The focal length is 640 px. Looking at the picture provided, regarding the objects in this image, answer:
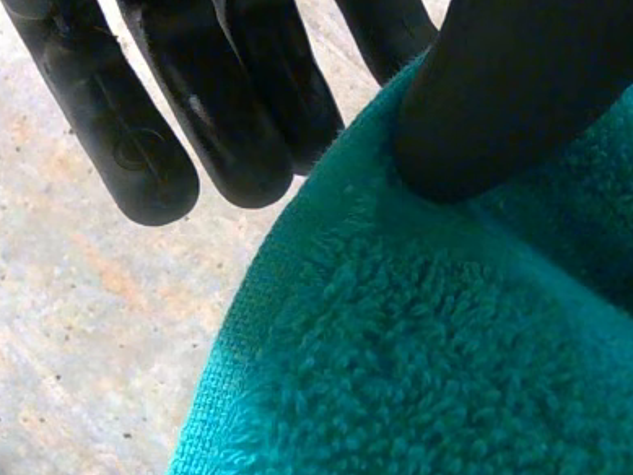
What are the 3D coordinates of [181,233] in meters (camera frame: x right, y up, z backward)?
(-0.140, 0.005, -0.663)

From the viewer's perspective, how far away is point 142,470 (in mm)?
633

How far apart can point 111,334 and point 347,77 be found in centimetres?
36.1

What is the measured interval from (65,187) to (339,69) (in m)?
0.32

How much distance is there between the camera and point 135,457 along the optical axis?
0.64 meters

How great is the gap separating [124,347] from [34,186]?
200 mm

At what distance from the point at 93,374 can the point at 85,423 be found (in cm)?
4.8

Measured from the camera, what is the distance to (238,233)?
65.8 centimetres

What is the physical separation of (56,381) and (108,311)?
0.284 feet

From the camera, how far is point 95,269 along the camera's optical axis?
66.6 cm

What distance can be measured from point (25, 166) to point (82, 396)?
0.25 m

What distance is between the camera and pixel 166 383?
64.3 centimetres

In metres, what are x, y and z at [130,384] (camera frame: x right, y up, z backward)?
(-0.185, -0.147, -0.646)

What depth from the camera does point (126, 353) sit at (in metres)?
0.65

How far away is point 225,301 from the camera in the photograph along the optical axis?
649mm

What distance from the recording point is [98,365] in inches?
25.66

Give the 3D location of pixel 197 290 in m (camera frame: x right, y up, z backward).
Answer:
(-0.121, -0.053, -0.654)

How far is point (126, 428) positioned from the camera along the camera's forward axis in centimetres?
64.1
